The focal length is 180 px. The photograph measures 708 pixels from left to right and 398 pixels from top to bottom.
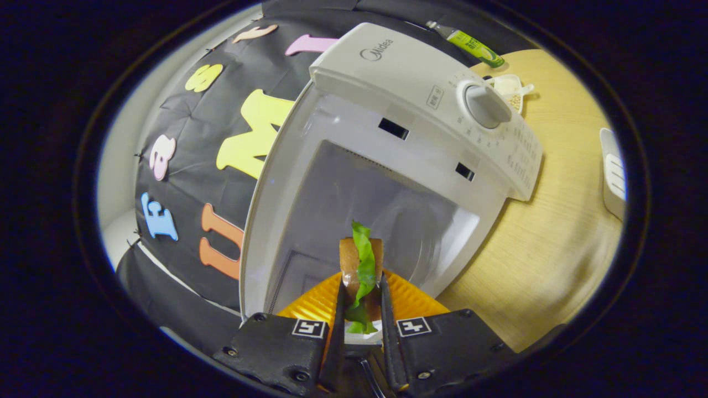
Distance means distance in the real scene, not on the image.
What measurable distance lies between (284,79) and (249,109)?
0.17 metres

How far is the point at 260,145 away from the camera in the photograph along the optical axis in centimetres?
47.2

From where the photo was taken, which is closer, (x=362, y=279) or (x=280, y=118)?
(x=362, y=279)

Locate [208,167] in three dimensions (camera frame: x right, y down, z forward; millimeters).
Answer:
(-535, -151, 467)

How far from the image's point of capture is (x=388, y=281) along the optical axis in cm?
12.2

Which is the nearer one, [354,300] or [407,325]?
[407,325]

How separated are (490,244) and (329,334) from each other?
0.19 meters

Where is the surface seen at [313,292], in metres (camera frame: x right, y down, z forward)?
(-0.029, 0.069, 0.104)

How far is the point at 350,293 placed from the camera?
0.12 metres

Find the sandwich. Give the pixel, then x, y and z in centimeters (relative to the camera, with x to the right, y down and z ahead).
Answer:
(360,268), at (0.4, 5.3, 12.0)

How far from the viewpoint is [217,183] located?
18.71 inches

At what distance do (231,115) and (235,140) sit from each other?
0.414ft

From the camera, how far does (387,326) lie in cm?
6.7

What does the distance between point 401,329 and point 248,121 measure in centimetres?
66.9

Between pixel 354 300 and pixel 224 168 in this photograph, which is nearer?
pixel 354 300

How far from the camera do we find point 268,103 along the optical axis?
0.45 meters

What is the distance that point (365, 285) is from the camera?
11.4 cm

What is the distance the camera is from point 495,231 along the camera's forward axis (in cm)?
15.5
